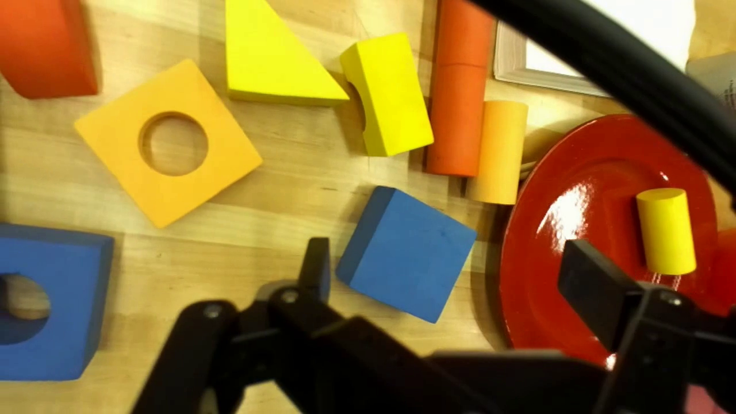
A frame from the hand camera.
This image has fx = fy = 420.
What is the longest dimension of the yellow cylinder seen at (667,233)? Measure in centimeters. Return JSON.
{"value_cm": 8.4}
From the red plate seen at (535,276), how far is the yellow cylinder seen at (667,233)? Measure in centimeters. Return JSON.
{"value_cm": 13.8}
